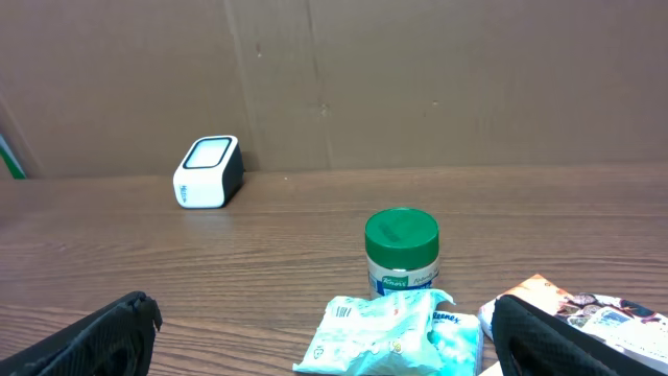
For the surface at (x=526, y=217) and the surface at (x=309, y=315), which is farther from the camera?
Probably the surface at (x=526, y=217).
Is the surface at (x=66, y=253) nearer the camera than the surface at (x=65, y=55) is? Answer yes or no.
Yes
How far apart are the surface at (x=363, y=122) and the surface at (x=446, y=23) in real space, point to point?
Approximately 19.9 centimetres.
Could you estimate how far the surface at (x=446, y=23) is from the camera?
The depth is 50.4 centimetres.
The surface at (x=193, y=328): less than 20 centimetres from camera? Answer yes or no.
No
How far is the surface at (x=363, y=122) from me, looking through this camera?
Maybe 60.0 centimetres.
I'd like to know the distance between the surface at (x=66, y=253) and the surface at (x=526, y=217).
Looks like 64.7 centimetres.
Quick check: how far is the surface at (x=309, y=315) from the surface at (x=65, y=55)?
It comes to 73.4 centimetres.
